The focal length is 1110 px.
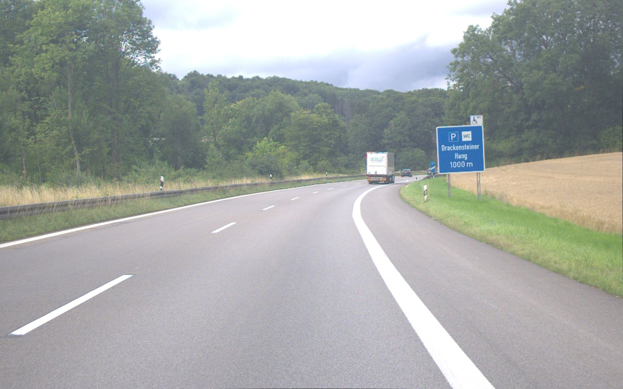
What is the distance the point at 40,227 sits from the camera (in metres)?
27.3

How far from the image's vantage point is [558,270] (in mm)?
17880

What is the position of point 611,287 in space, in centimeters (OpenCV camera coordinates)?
(395, 126, 1454)

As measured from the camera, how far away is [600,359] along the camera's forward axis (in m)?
9.43

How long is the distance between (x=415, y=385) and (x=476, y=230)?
21.3 metres

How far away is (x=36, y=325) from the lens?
35.9 feet

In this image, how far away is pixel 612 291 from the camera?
1447 cm

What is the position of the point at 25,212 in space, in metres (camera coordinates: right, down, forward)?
(-7.08, 0.54, 27.71)

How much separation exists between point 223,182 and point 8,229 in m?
46.3

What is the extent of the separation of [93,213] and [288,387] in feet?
86.1

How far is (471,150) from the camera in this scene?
71284 mm

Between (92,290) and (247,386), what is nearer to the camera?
(247,386)

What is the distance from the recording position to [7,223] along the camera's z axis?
86.8 ft

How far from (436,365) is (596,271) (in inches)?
332

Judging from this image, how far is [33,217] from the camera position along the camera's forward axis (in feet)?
91.8

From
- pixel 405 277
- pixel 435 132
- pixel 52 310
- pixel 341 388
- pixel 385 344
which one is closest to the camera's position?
pixel 341 388

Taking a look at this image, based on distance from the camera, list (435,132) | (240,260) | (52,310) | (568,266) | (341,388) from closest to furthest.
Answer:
(341,388) → (52,310) → (568,266) → (240,260) → (435,132)

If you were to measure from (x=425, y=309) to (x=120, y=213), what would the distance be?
82.3ft

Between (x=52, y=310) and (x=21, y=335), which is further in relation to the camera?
(x=52, y=310)

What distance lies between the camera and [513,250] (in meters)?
22.3

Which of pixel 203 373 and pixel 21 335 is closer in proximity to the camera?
pixel 203 373

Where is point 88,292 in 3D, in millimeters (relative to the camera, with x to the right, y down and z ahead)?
(-2850, 1305, 14347)

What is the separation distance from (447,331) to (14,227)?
17072 millimetres
